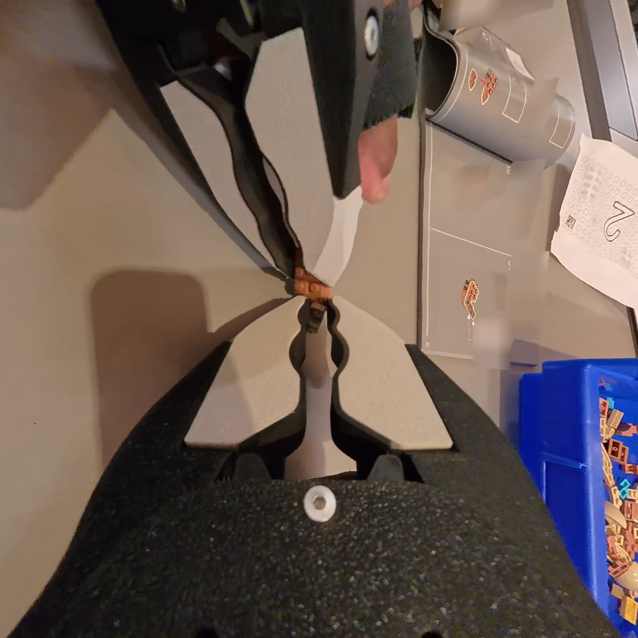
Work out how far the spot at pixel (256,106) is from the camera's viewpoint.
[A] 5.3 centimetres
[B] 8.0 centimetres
[B]
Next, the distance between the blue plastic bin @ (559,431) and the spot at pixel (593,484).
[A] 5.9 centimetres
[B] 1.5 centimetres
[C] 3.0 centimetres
[C]
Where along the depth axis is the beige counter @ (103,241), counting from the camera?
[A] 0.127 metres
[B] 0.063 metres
[A]
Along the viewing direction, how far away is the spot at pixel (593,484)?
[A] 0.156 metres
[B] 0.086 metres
[A]
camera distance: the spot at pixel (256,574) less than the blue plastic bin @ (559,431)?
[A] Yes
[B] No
[A]
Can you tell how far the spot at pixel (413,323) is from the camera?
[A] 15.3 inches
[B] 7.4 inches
[B]
